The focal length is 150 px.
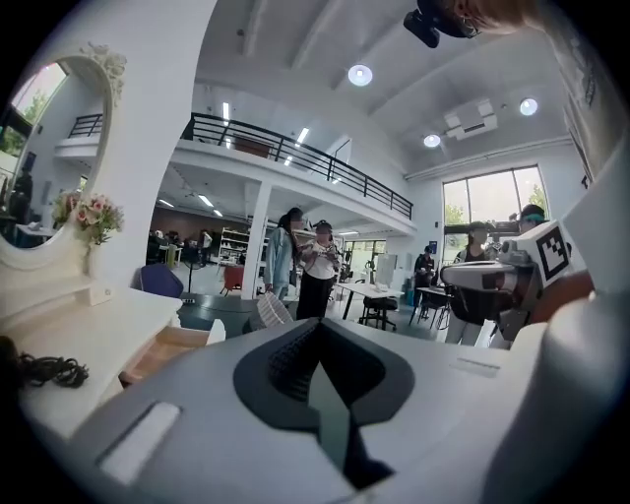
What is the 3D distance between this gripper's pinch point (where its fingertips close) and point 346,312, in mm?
2080

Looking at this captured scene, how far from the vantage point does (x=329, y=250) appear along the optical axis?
5.833 ft

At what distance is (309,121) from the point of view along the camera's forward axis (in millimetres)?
3602

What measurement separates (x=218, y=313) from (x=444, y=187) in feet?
22.318

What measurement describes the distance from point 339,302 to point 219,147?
4420 millimetres

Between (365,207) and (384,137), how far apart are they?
2.858 metres

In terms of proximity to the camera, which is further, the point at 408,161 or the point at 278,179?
the point at 408,161

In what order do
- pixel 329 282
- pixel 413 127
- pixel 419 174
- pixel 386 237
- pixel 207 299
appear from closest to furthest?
pixel 329 282 < pixel 207 299 < pixel 413 127 < pixel 419 174 < pixel 386 237

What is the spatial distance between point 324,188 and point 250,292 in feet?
8.712

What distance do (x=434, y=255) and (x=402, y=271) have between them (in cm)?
124.3

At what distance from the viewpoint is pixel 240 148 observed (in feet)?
8.203

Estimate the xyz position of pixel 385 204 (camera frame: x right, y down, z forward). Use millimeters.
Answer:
(2143, -1402, 4354)

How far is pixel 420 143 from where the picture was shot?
150.04 inches

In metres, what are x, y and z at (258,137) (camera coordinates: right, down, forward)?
(-1.241, -2.368, 2.619)

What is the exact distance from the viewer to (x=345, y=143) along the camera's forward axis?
13.132 feet

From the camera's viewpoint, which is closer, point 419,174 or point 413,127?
point 413,127

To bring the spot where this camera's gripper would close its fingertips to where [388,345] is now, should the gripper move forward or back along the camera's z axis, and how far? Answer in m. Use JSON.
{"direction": "back", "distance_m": 0.049}

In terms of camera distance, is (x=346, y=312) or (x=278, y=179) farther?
(x=278, y=179)

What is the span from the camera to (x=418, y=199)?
4774mm

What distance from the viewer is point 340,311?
10.699ft

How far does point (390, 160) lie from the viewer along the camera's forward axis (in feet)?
14.316

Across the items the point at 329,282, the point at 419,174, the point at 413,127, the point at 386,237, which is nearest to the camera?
the point at 329,282

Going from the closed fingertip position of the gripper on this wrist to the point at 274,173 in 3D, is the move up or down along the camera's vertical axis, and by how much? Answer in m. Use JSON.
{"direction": "up", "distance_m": 1.500}

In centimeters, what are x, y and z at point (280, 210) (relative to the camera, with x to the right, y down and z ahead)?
(-111.4, -117.0, 436.3)

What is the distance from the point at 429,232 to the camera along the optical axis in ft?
14.446

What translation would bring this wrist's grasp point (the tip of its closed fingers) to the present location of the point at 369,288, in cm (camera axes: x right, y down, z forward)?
(68.2, 47.4, 175.8)

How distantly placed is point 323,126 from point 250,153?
8.272ft
